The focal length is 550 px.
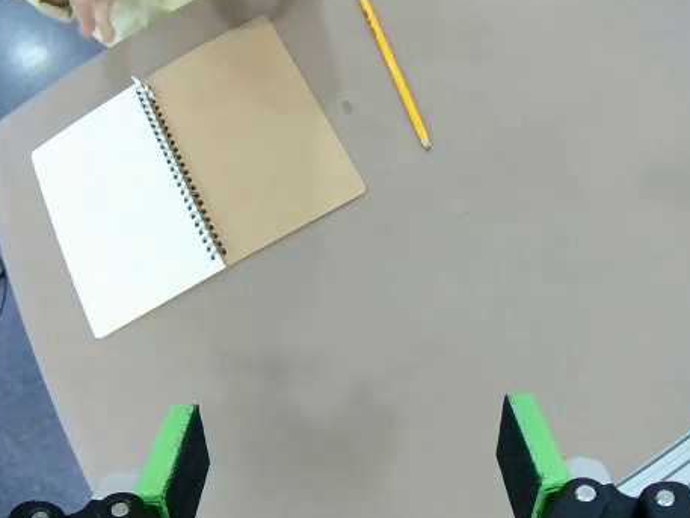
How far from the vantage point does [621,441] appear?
0.415 meters

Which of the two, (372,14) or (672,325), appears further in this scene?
(372,14)

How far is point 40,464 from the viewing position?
1.397 meters

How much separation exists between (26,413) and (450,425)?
1.478m

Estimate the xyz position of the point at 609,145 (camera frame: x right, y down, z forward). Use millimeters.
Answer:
(240, -100, 448)

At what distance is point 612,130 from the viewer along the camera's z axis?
449 millimetres

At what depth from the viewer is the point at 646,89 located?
451mm

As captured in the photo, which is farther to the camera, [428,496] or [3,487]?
[3,487]

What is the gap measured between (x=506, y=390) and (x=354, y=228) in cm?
18.6

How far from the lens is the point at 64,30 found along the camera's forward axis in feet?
5.010

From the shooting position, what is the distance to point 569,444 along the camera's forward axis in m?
0.420

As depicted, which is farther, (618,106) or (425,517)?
(618,106)

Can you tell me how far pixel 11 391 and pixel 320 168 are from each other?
147.3 centimetres

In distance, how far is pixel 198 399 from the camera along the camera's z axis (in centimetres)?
45.2

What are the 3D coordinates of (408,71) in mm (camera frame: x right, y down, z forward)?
(58, -169, 473)

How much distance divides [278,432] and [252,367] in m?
0.059

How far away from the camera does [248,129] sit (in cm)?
47.9

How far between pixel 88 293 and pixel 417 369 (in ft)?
1.006

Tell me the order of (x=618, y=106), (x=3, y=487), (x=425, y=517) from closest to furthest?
(x=425, y=517) → (x=618, y=106) → (x=3, y=487)

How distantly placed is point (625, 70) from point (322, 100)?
294mm

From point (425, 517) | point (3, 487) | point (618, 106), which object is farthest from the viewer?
point (3, 487)

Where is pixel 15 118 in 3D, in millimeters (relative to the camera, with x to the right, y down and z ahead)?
(-360, -152, 509)

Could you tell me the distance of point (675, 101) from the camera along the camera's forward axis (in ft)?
1.465
